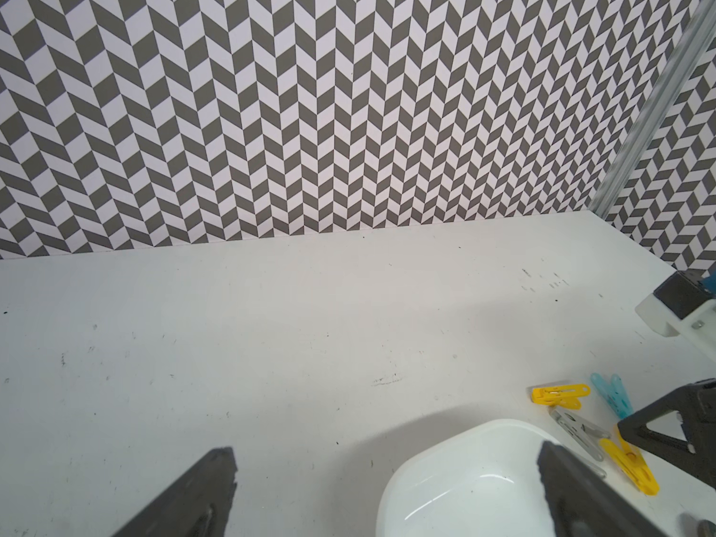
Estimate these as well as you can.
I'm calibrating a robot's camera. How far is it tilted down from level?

38°

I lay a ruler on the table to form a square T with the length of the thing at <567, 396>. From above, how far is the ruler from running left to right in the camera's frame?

85°

